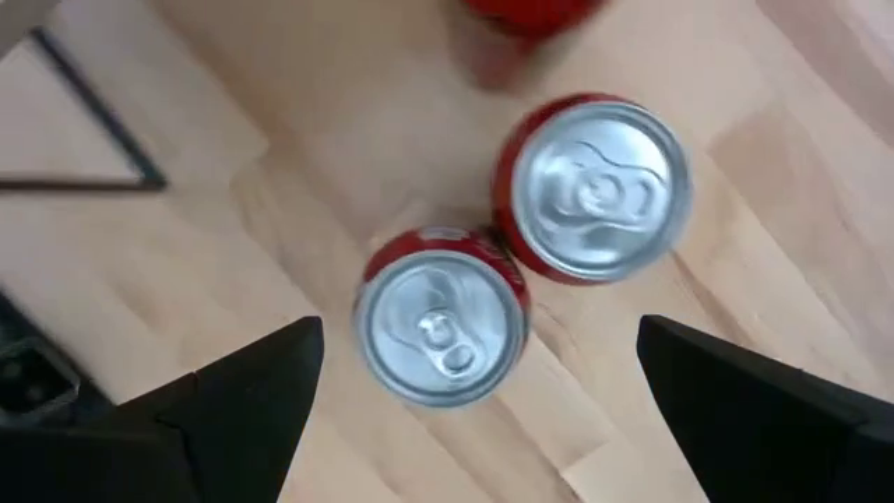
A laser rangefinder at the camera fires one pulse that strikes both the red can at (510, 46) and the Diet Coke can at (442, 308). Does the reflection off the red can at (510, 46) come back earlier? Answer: no
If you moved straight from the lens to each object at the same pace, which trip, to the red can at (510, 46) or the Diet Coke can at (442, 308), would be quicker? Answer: the Diet Coke can
